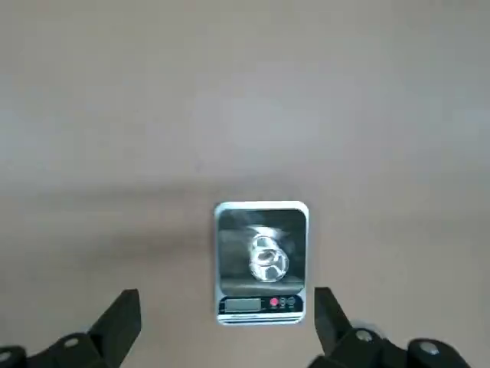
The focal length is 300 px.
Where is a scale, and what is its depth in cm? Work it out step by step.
Location: (234, 264)
Edges: (261, 202), (262, 324)
Size in pixels = √((262 − 261)² + (324 − 202)²) = 122 px
Real size ≈ 20.7 cm
Depth = focal length × real size / size in pixels = 300 × 20.7 / 122 = 50.9 cm
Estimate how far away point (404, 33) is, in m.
0.47
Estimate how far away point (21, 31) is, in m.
0.43
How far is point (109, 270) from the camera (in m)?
0.48
